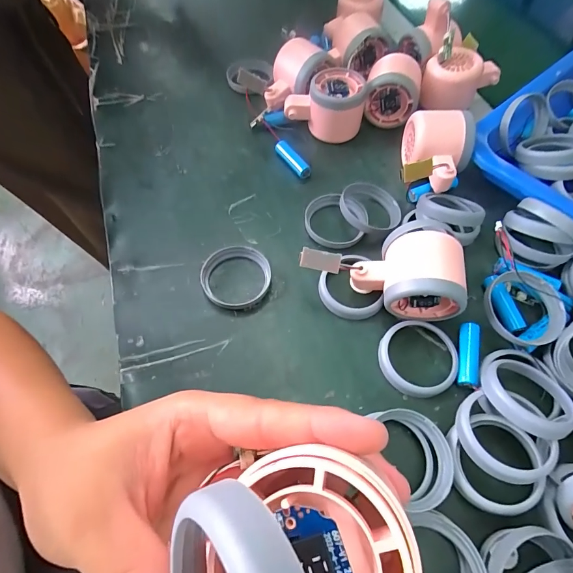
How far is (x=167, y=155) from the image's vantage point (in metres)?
0.39

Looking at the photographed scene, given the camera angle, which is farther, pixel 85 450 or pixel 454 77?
pixel 454 77

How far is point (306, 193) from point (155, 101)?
229mm

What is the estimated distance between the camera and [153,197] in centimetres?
36.2

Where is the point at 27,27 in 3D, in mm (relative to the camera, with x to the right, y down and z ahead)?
(-420, -420, 590)

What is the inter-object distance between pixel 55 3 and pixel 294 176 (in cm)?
102.4

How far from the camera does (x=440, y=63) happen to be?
15.19 inches

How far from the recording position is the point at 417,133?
0.34 m

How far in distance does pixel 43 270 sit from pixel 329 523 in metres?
1.39

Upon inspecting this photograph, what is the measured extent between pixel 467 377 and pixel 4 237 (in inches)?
59.38

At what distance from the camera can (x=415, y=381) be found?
0.27m

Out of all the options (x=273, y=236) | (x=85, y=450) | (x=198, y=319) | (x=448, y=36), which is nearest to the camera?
(x=85, y=450)

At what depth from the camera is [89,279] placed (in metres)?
1.19

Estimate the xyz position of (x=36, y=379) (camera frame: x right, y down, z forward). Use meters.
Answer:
(-0.147, 0.054, 0.213)

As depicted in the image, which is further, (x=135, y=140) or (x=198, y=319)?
(x=135, y=140)

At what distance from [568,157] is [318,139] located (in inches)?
9.36

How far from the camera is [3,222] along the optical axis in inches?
49.92

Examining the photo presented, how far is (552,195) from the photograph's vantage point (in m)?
0.31

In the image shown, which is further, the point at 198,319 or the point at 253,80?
the point at 253,80

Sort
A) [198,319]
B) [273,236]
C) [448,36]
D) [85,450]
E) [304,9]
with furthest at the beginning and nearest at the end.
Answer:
1. [304,9]
2. [448,36]
3. [273,236]
4. [198,319]
5. [85,450]

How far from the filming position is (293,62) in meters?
0.42

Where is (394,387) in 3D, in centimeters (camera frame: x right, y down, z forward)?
(8.1, 7.6, 27.2)

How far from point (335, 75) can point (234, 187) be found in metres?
0.16
